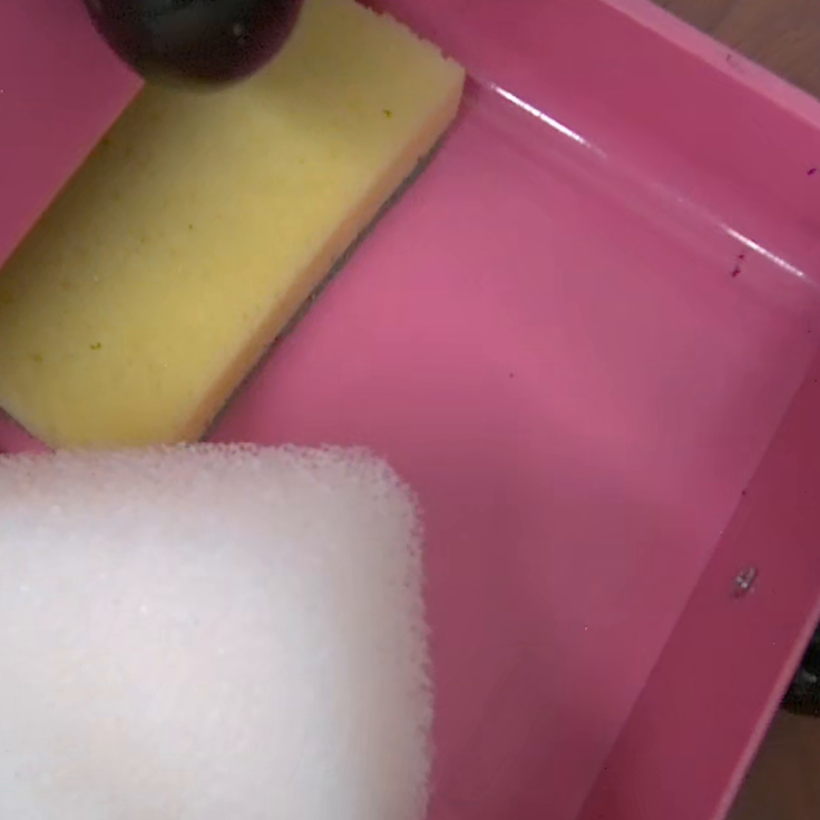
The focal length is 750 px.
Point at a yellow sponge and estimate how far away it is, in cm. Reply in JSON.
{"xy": [224, 194], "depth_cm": 16.0}
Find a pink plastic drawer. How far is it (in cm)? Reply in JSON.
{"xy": [633, 329], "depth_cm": 18.0}
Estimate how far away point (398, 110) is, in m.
0.165
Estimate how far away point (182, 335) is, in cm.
15.5
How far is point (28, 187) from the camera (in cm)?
11.4
